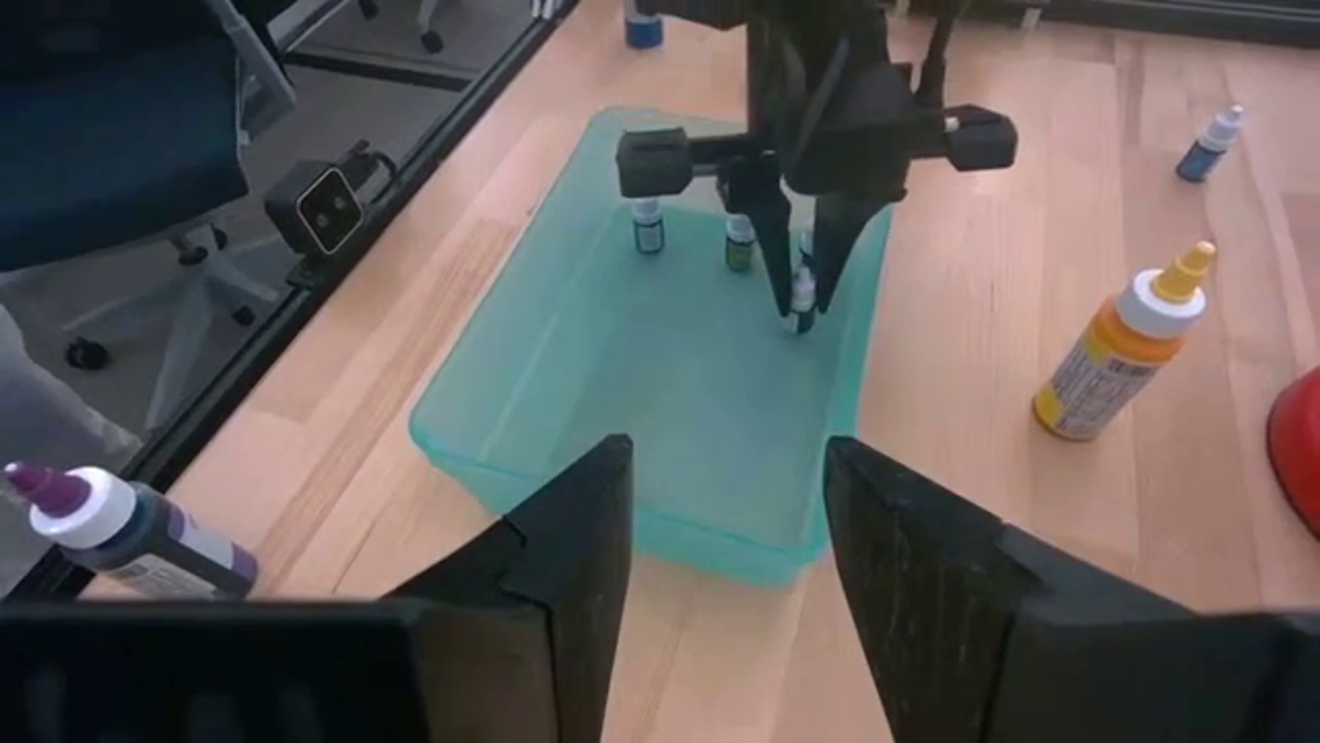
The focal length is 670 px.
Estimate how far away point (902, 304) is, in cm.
40.0
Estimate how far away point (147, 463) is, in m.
0.354
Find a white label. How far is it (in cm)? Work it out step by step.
Position in the image: (1108, 380)
Endpoints: (1068, 357), (1119, 409)
Size in the image = √((1119 − 1068)² + (409 − 357)²) = 73 px
Actual size ≈ 3.3 cm
Depth = focal length × actual size / size in the image = 670 × 3.3 / 73 = 30.3 cm
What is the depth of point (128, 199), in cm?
102.5
